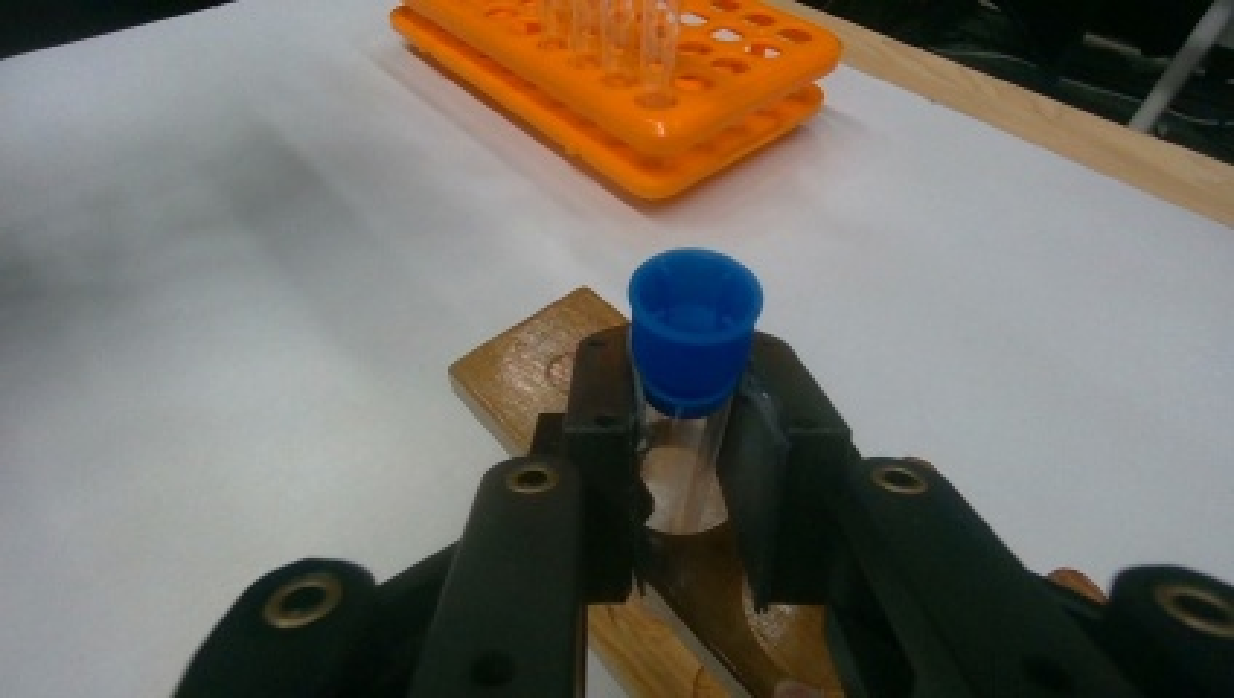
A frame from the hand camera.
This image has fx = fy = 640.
The blue cap has a width of 1.4 centimetres.
The depth at the orange rack is 29.5 centimetres.
The camera's distance to the blue cap comes out to 7.9 centimetres.
